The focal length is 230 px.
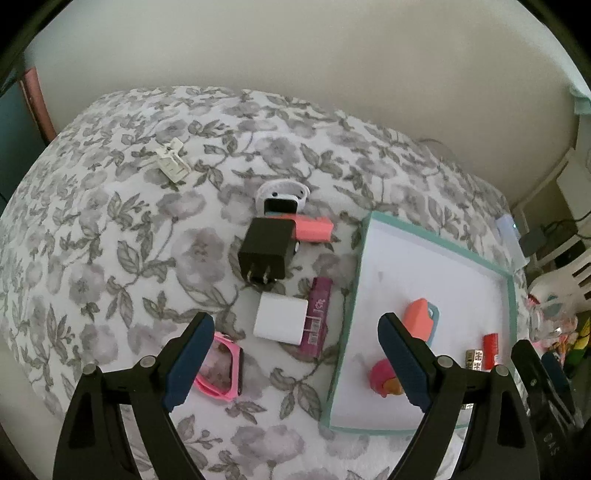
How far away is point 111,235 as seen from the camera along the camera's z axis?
225mm

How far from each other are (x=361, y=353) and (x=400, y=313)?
0.07m

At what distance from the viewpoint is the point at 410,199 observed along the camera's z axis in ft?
1.01

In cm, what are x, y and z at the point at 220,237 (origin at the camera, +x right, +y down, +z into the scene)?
(-8.3, -1.8, 24.5)

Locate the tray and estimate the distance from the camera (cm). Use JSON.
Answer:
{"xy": [435, 244], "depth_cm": 26.1}

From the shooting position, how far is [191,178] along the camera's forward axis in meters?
0.28

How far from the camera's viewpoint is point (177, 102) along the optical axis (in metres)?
0.37

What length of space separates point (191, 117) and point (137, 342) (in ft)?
1.27

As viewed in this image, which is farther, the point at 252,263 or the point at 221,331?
the point at 221,331

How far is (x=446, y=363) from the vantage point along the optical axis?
0.06 m

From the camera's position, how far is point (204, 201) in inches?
10.39

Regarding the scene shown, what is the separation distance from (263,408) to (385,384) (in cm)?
11.3

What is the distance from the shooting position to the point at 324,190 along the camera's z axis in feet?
0.96

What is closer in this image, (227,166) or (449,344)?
(449,344)

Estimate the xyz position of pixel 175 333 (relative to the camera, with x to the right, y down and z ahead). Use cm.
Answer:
(-11.8, 8.0, 19.4)

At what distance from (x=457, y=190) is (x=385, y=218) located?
247 mm

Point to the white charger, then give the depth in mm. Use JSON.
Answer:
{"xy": [279, 319], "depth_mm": 190}

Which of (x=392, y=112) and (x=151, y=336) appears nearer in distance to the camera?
(x=151, y=336)

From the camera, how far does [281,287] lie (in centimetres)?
23.1
